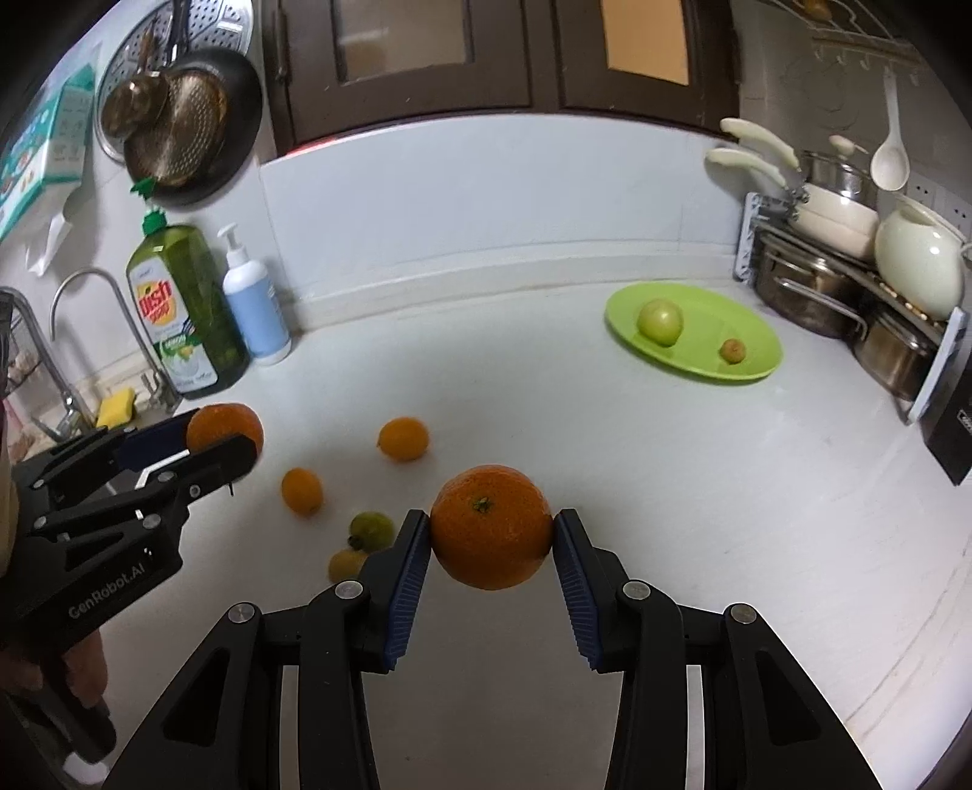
In the real world, how wide is the small orange fruit at 491,522, in inches? Digits only.

1.5

In three-dimensional space, how far apart are the lime-green plastic plate at 714,319 and the green fruit at 660,319, in inches? Digits only.

5.5

If I'm looking through this camera, how far away is the lime-green plastic plate, in inches? Digits only.

16.4

